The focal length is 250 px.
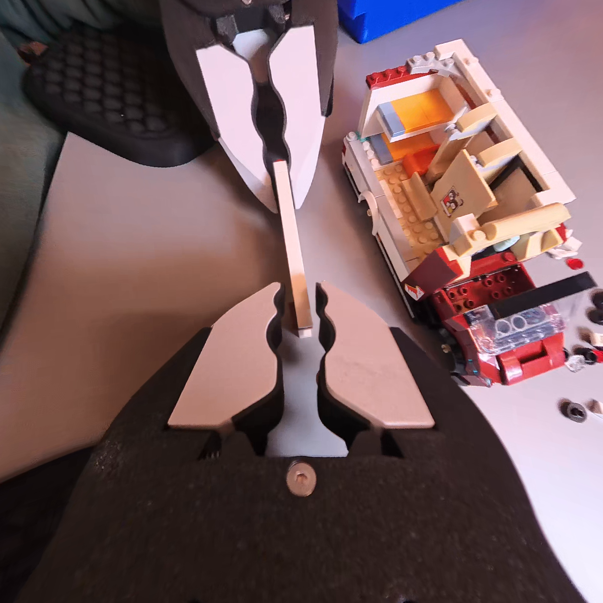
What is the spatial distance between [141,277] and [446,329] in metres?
0.206

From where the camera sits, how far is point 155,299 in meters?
0.178

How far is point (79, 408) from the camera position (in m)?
0.159

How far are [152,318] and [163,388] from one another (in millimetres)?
121

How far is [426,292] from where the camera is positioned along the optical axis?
5.78 inches

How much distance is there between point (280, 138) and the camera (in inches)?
8.44

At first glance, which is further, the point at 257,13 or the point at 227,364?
the point at 257,13

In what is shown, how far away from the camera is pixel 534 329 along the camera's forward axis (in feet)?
0.410

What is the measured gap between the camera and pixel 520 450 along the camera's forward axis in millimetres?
149

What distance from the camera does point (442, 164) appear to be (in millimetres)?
164

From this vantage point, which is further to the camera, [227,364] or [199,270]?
[199,270]

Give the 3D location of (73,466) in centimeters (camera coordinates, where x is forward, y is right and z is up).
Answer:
(13.6, -12.3, -8.9)

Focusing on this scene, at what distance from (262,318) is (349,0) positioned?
0.281 metres

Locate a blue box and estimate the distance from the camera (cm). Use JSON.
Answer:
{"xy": [391, 19], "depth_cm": 23.4}

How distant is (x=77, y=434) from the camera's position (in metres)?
0.155

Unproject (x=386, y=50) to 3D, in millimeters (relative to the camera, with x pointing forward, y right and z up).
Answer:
(239, 80, 237)

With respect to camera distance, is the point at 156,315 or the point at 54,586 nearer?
the point at 54,586

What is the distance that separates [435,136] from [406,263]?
9.6cm
